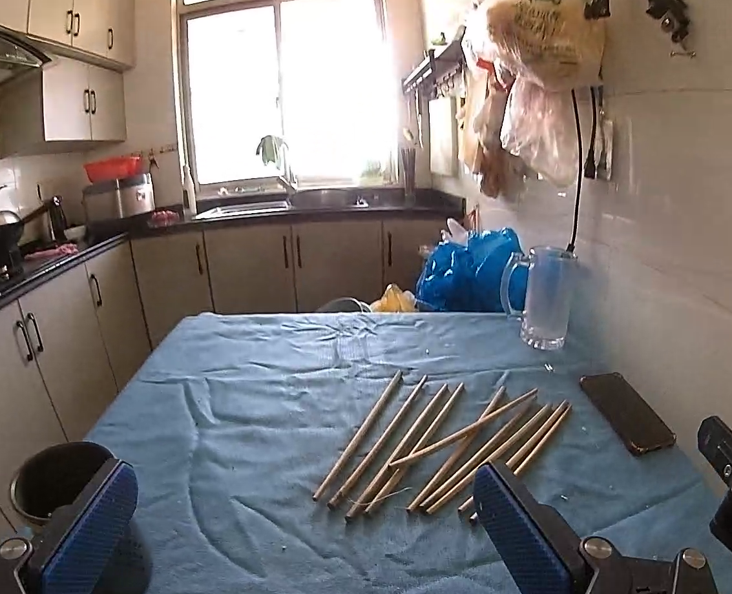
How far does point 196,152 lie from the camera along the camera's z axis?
2.016m

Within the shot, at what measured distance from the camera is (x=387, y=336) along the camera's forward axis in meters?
0.618

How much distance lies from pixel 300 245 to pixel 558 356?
1.196 metres

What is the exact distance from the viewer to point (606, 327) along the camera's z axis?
684 mm

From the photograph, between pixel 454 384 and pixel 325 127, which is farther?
pixel 325 127

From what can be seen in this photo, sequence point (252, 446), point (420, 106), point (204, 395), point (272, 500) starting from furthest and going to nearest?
1. point (420, 106)
2. point (204, 395)
3. point (252, 446)
4. point (272, 500)

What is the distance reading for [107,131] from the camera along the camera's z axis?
161.3cm

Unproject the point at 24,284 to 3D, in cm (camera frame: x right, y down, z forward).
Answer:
(-95.9, -7.3, 82.1)

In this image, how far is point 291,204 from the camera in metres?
1.711

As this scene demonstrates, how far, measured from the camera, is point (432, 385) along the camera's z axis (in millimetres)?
485

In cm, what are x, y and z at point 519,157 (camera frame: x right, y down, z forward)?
(33.8, -30.8, 78.4)

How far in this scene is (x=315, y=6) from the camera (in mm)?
1791

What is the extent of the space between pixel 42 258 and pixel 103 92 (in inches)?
41.36

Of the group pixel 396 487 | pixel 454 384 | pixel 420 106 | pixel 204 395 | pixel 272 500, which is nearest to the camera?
pixel 272 500

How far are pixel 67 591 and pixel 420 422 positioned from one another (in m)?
0.385

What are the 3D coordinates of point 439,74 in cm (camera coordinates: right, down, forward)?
(33.2, -93.3, 146.0)

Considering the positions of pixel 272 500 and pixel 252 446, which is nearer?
pixel 272 500

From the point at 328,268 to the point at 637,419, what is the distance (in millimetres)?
1347

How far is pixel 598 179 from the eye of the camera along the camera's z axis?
677 millimetres

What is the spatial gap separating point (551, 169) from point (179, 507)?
0.862 meters

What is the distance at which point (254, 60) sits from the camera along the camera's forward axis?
1.872 m

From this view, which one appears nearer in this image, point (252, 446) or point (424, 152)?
point (252, 446)

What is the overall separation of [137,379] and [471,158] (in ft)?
3.561
